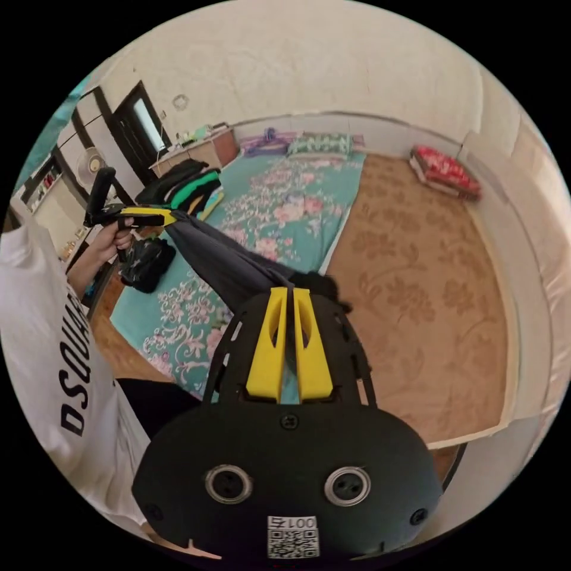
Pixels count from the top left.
Question: i need the depth for pixel (x=229, y=175)
Report lengths in cm. Just the number.
Answer: 129.6

Question: Say whether pixel (x=357, y=321) sits closer to the lens than pixel (x=350, y=168) does.
Answer: Yes

Question: Which object lies further away from the lens, pixel (x=306, y=173) or pixel (x=200, y=184)?
Answer: pixel (x=306, y=173)

Question: From the camera, how far is pixel (x=153, y=344) (cm)? Just the number.
Answer: 61.9

Question: In this picture, how far from the camera is pixel (x=153, y=310) (cm)? Just the number.
Answer: 71.1

